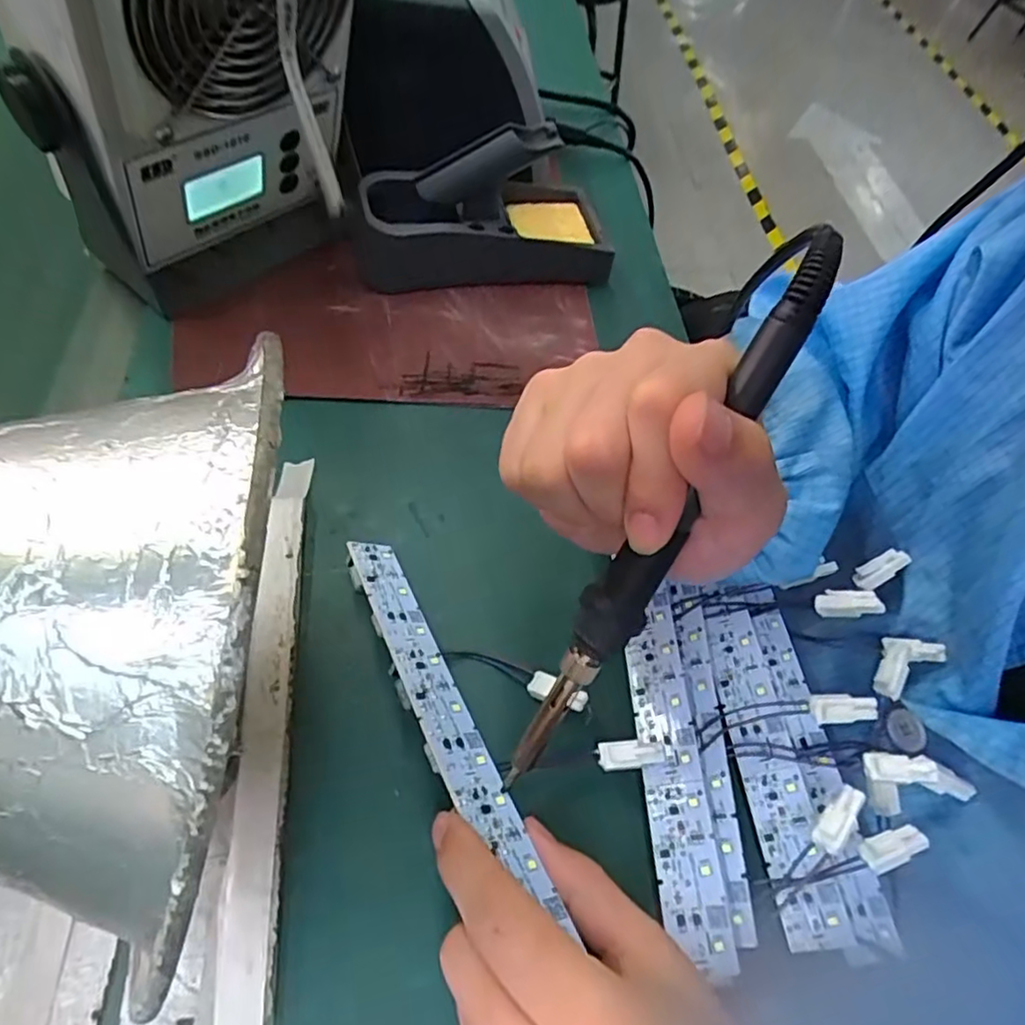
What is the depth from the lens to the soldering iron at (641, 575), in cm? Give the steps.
Opposite edges: (817, 224), (530, 768)
Physical size across the line of sight ≈ 19.5 cm
Size in pixels = √((817 - 530)² + (768 - 224)²) = 615 px
Focal length ≈ 650 px
Depth = focal length × physical size / size in pixels = 650 × 19.5 / 615 = 20.6 cm
